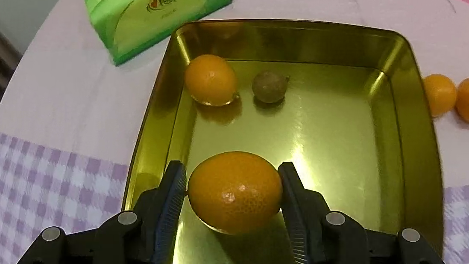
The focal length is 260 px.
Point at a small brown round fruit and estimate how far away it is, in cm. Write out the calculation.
Position in the image: (269, 87)
Edges: (251, 84), (285, 92)
Size in the image = √((285 − 251)² + (92 − 84)²) = 35 px
Physical size ≈ 2.5 cm
Distance = focal length × physical size ÷ size in the image = 260 × 2.5 ÷ 35 = 18.6 cm
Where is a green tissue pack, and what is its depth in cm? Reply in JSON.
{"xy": [156, 2], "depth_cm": 21.1}
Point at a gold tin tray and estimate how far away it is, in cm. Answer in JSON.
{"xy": [423, 111], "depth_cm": 13.6}
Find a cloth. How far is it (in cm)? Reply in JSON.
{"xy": [58, 66], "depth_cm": 25.2}
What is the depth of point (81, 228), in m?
0.164
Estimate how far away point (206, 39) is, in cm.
19.9
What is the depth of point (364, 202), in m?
0.154
